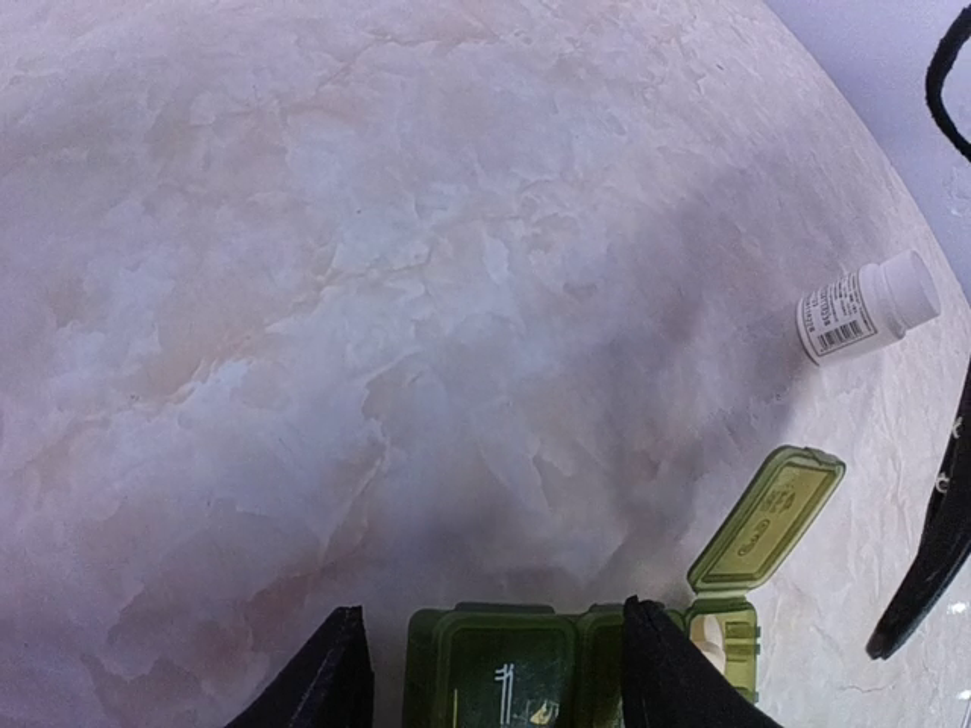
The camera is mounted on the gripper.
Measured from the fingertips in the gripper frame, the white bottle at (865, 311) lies fifteen centimetres to the right, three centimetres up and ten centimetres forward.
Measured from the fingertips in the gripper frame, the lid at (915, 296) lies sixteen centimetres to the right, four centimetres up and nine centimetres forward.
